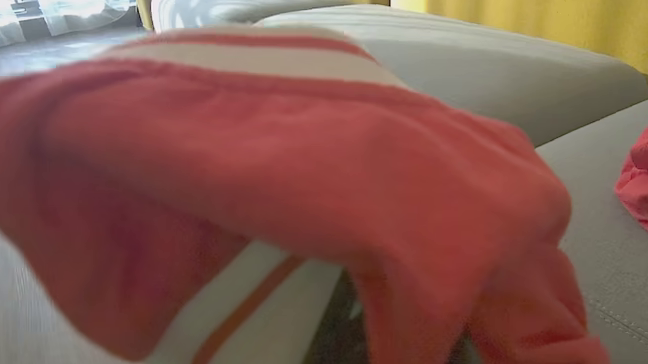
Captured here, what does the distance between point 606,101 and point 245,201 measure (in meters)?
1.047

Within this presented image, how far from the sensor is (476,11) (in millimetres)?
1398

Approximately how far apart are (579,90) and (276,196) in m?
0.990

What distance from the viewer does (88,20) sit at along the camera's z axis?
3.229 metres

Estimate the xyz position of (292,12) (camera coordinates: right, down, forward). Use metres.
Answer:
(-0.102, -0.570, 1.704)

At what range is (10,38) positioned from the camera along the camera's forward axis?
10.149ft

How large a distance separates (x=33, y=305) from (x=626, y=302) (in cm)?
104.0

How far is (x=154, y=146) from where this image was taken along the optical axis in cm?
7.6

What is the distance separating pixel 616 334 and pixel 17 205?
448 millimetres

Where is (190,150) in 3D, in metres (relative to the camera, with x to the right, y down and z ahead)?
(-0.019, -0.005, 0.076)

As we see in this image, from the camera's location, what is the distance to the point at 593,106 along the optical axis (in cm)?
91.0

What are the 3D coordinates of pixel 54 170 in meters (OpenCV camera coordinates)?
(-0.040, -0.002, 0.081)

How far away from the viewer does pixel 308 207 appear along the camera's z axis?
0.071 m

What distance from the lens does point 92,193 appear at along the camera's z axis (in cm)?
8.3

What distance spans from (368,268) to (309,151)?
0.020 metres

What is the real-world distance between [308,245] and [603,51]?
48.96 inches

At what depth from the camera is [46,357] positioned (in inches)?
35.24

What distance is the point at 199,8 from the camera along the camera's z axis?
1938mm
